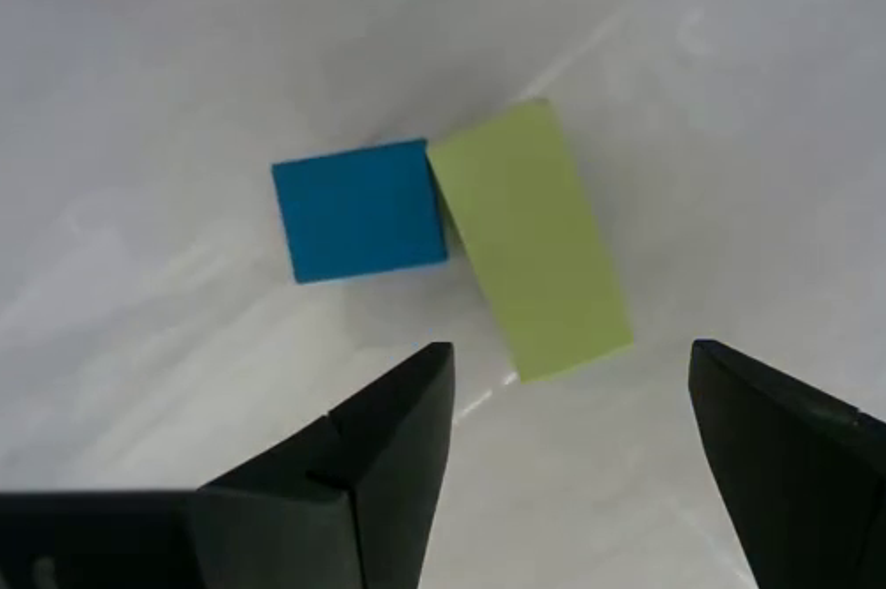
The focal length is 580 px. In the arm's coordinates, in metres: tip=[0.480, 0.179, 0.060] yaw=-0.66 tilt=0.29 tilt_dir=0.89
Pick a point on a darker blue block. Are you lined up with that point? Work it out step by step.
Darker blue block: at (360, 212)
Where the gripper would land: (573, 347)
Error right in the picture ≈ -0.049 m
Error up in the picture ≈ 0.032 m
Picture right, in the arm's axes = (cos(yaw), sin(yaw)) = (cos(-0.66), sin(-0.66)) = (0.790, -0.613)
Picture up, in the arm's axes = (-sin(yaw), cos(yaw)) = (0.613, 0.790)
Move = error right × picture right + error up × picture up = -0.049 × (0.790, -0.613) + 0.032 × (0.613, 0.790) = (-0.019, 0.055) m
Target = tip + move = (0.480, 0.179) + (-0.019, 0.055) = (0.461, 0.234) m
Distance to move = √((-0.019)² + 0.055²) = 0.058 m
Lined up (within 0.02 m)? 0.058 ≥ 0.02, so no
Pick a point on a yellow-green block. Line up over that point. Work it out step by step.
Yellow-green block: at (532, 240)
Where the gripper would land: (573, 347)
Error right in the picture ≈ -0.010 m
Error up in the picture ≈ 0.025 m
Picture right, in the arm's axes = (cos(yaw), sin(yaw)) = (cos(-0.66), sin(-0.66)) = (0.790, -0.613)
Picture up, in the arm's axes = (-sin(yaw), cos(yaw)) = (0.613, 0.790)
Move = error right × picture right + error up × picture up = -0.010 × (0.790, -0.613) + 0.025 × (0.613, 0.790) = (0.007, 0.026) m
Target = tip + move = (0.480, 0.179) + (0.007, 0.026) = (0.487, 0.205) m
Distance to move = √(0.007² + 0.026²) = 0.027 m
Lined up before the move (within 0.02 m)? 0.027 ≥ 0.02, so no
